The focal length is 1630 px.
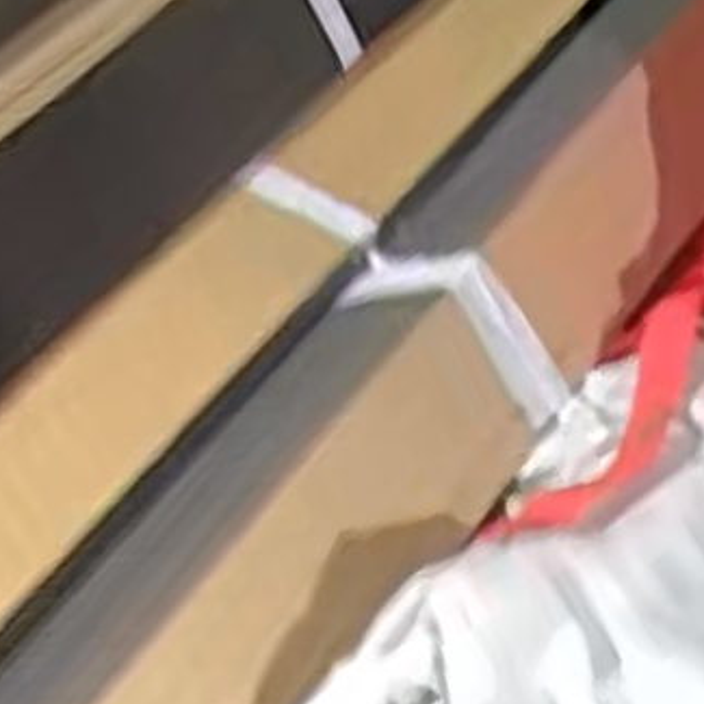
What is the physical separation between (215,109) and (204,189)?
45 mm

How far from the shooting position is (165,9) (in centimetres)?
81.0

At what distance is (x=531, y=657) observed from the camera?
23.39 inches

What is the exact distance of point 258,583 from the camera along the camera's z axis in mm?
674

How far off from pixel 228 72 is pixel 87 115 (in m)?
0.086

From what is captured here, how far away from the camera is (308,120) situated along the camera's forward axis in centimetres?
86.9

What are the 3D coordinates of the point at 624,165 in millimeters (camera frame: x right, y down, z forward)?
(138, -95, 837)

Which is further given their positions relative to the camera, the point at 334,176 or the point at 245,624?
the point at 334,176

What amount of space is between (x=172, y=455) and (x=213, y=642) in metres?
0.118

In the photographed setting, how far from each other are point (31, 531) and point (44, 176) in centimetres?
18.3

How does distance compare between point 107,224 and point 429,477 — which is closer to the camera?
point 429,477

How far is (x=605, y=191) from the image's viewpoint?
0.824 m

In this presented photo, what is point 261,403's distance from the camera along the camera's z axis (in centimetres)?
76.9

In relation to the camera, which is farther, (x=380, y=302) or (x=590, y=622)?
(x=380, y=302)

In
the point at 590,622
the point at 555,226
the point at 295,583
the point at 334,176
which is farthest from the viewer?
the point at 334,176

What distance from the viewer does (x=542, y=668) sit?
594 millimetres

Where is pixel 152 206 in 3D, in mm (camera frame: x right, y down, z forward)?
(-104, -76, 850)

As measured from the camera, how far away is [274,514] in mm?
680

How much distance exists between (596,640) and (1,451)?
276mm

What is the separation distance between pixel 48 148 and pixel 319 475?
215 millimetres

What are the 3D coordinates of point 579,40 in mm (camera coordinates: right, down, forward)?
(131, -180, 952)

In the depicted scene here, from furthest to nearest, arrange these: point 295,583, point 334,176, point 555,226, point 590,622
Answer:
point 334,176, point 555,226, point 295,583, point 590,622

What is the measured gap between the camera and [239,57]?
83.5 centimetres
